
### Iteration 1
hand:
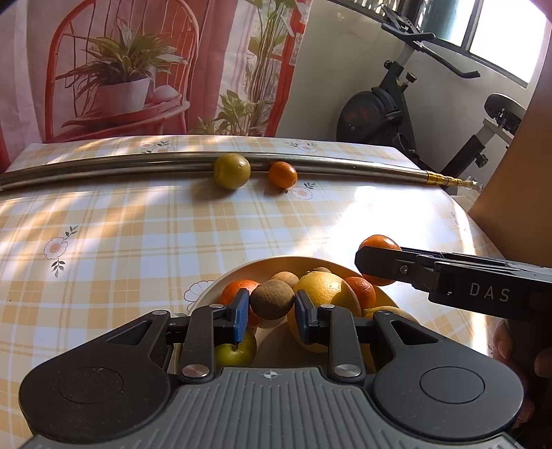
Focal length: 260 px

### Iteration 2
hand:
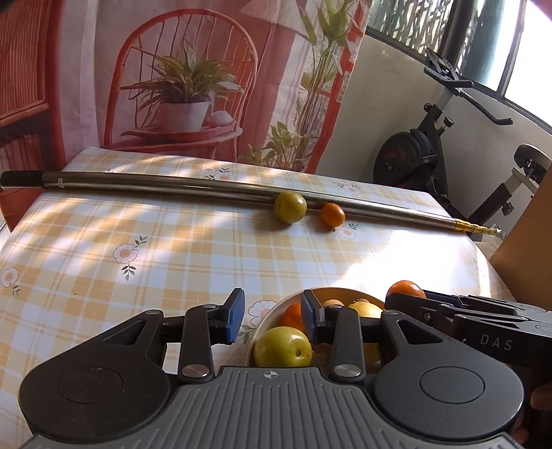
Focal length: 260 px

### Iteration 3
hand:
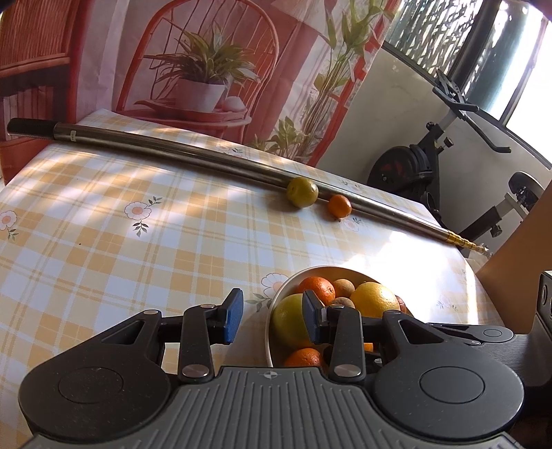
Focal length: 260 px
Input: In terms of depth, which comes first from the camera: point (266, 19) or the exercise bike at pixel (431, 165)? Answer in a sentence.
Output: That's point (266, 19).
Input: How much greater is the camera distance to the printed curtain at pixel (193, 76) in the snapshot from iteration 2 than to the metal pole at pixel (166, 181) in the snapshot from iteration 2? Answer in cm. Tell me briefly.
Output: 18.2 cm farther.
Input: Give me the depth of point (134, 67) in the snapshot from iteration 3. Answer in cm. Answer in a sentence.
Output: I'd say 42.9 cm.
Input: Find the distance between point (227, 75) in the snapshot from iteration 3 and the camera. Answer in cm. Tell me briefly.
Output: Looks like 59.0 cm.
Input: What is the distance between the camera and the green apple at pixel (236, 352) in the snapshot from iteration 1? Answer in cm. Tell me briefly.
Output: Roughly 14.4 cm from the viewpoint.
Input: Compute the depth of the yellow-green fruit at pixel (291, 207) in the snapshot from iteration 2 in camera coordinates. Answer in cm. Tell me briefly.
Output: 36.2 cm.
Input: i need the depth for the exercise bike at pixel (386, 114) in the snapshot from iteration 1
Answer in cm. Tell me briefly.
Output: 106.9 cm from the camera.
